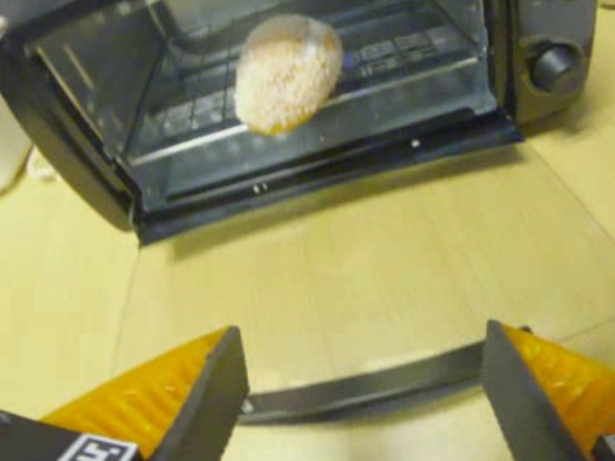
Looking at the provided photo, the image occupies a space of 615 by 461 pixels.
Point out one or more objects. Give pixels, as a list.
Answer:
- lowered glass door (376, 268)

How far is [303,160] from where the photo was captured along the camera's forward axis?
0.285 meters

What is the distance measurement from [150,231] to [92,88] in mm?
110

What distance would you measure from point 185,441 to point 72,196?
375 millimetres

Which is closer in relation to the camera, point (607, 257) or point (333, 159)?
point (607, 257)

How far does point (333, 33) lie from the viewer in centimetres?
24.6

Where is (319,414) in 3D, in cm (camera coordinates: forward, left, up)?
(21.9, -0.3, -10.5)

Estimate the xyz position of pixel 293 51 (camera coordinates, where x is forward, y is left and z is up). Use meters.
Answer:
(0.226, 0.009, 0.104)

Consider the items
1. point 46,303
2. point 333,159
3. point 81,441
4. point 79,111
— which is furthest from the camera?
point 46,303

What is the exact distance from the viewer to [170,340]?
0.914ft

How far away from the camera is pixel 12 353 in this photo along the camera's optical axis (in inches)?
12.29

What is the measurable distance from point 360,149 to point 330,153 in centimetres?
1.9

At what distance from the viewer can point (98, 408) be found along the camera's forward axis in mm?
99

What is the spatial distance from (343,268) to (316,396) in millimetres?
88

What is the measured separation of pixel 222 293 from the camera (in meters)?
0.289

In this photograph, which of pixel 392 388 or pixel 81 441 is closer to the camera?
pixel 81 441

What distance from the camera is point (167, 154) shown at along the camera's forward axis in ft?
0.993

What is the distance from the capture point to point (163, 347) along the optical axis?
27.7 cm
